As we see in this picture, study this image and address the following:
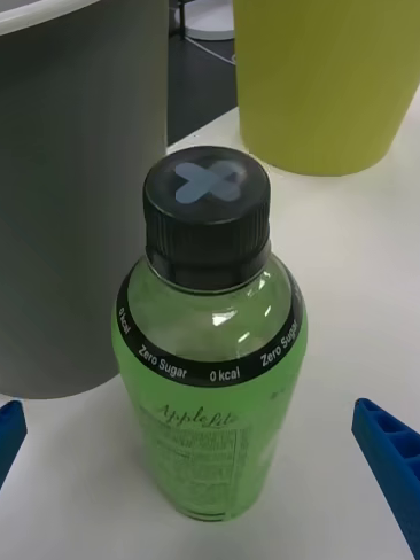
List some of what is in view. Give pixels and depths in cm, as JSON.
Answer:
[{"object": "green bin", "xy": [333, 29], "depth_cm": 32.7}, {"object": "bottle", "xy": [212, 375], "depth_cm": 12.1}, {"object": "gray bin", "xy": [32, 203], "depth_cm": 16.6}]

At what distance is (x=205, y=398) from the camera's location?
0.409 feet

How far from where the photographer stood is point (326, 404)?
0.29 meters

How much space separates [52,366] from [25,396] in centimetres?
4.8

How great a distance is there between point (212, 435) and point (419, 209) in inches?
13.38

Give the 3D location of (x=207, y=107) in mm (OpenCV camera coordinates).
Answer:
(-13, -750, 1963)

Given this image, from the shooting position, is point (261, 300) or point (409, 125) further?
point (409, 125)

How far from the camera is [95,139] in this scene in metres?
0.17

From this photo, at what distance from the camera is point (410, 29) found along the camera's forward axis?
0.33 metres

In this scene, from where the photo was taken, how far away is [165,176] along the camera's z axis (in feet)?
0.35

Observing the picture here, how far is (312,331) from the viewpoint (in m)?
0.32

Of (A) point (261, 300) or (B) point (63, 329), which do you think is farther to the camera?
(B) point (63, 329)

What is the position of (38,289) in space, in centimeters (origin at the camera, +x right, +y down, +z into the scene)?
(-7.8, 0.4, 20.3)

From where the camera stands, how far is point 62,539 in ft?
0.78

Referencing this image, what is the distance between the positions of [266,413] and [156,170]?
0.08 metres

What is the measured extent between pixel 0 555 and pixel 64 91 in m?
0.24

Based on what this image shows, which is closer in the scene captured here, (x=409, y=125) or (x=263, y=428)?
(x=263, y=428)

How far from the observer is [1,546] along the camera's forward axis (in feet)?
0.78
